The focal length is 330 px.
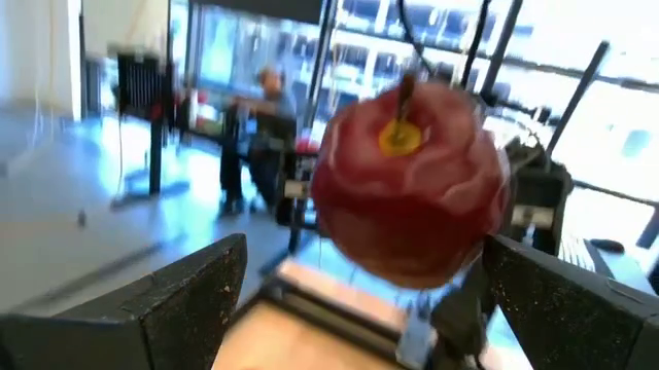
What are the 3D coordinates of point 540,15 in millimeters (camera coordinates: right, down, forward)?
(1670, -1392, 2654)

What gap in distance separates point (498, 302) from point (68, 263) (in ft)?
8.056

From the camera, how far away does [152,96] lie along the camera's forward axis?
86.56 inches

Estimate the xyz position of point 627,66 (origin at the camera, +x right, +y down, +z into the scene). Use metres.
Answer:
(2.298, -0.955, 2.572)

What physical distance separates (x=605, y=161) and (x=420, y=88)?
3.418m

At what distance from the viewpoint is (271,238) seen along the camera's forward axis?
2.682 m

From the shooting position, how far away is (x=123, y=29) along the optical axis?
358.9 centimetres

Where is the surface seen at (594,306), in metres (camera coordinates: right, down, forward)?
(0.052, 0.024, 0.066)

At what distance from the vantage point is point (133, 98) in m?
2.244

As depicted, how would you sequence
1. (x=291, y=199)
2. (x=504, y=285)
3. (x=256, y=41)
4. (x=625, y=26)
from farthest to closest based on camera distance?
(x=256, y=41) → (x=625, y=26) → (x=291, y=199) → (x=504, y=285)

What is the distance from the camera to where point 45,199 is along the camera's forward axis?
249.6cm

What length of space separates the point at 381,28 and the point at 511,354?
315.4 centimetres

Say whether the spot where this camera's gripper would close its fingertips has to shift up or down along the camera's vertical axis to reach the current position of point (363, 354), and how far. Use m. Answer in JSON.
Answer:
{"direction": "down", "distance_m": 0.282}

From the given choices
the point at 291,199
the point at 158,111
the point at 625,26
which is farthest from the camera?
the point at 625,26

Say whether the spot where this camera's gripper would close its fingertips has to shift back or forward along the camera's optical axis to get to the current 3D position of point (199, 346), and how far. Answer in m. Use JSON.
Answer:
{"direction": "back", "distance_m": 0.032}

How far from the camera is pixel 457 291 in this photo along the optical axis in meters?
0.536

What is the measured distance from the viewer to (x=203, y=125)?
7.494 feet

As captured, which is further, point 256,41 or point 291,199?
point 256,41

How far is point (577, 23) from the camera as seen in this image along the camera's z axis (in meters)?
2.602

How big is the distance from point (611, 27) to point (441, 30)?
4.140ft

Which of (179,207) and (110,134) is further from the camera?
(110,134)

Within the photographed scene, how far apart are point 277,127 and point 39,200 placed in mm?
1879

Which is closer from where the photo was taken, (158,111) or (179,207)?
(158,111)

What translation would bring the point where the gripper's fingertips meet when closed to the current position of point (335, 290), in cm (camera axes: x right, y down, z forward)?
(-0.4, 20.9, 63.6)

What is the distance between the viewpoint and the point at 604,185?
272.9 cm

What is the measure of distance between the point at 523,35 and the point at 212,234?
117.37 inches

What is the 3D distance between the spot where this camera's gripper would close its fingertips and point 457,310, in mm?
487
